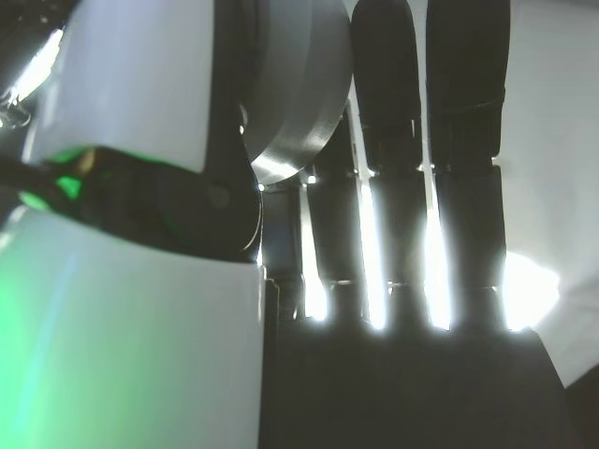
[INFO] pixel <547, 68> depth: 24.2 cm.
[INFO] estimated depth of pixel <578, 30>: 22.7 cm.
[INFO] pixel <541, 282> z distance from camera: 27.0 cm.
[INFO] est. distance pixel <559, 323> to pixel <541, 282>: 4.5 cm.
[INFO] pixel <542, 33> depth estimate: 23.7 cm.
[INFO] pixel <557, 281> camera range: 26.6 cm.
